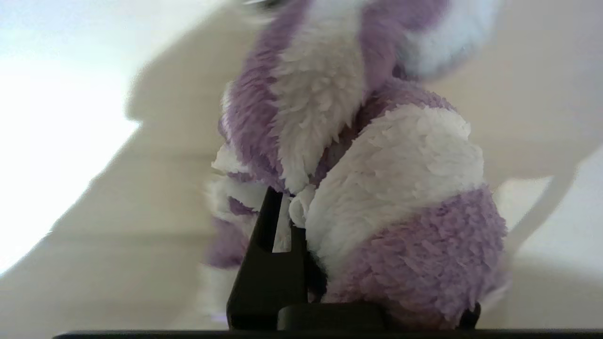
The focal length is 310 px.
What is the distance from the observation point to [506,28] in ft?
0.439

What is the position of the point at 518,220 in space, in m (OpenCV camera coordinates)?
(0.118, 0.025, 0.166)

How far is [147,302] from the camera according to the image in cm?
20.0

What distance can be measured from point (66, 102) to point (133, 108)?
3.6cm

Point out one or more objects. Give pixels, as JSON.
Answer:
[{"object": "towel", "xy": [377, 188]}]

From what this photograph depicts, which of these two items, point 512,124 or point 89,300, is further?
point 89,300

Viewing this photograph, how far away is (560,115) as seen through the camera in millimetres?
142

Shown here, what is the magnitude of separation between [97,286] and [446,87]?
0.794ft

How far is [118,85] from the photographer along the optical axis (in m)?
0.158

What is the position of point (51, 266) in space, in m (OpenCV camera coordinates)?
(-0.167, 0.062, 0.201)

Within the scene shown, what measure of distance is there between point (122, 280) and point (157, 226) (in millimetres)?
52

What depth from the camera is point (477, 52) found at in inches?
5.40

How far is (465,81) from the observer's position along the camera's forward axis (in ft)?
0.463

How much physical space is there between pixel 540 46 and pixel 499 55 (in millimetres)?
17

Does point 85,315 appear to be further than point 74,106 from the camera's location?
Yes

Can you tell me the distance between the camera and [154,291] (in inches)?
7.68

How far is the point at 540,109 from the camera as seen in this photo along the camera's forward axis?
143 millimetres

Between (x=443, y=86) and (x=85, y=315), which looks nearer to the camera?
(x=443, y=86)
